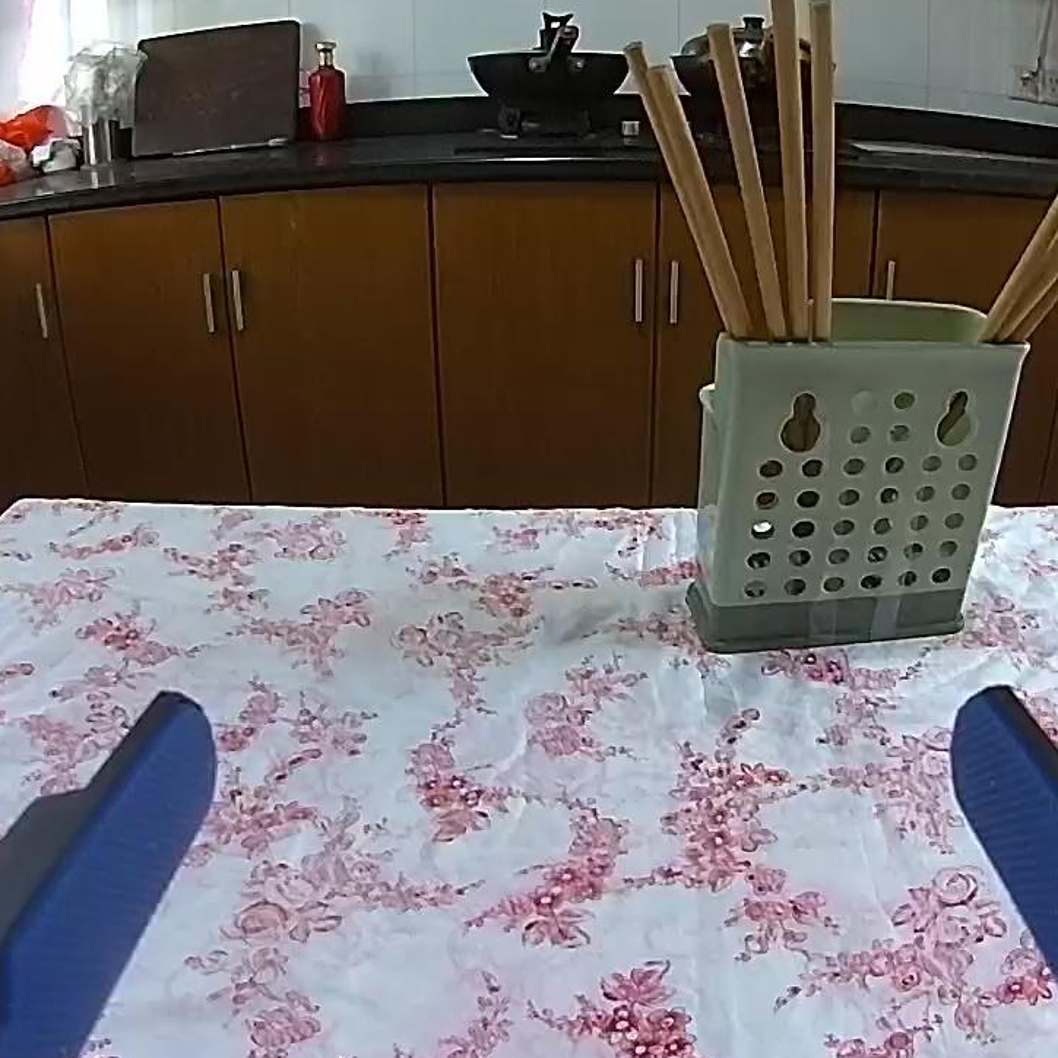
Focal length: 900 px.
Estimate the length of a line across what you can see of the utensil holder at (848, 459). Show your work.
True size ~ 15.3 cm
Edges: (847, 642), (867, 301)
Size in pixels = sqrt((867 - 847)**2 + (642 - 301)**2) = 342 px
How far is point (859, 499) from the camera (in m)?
0.359
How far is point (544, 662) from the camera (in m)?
0.375
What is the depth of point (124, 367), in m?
1.508
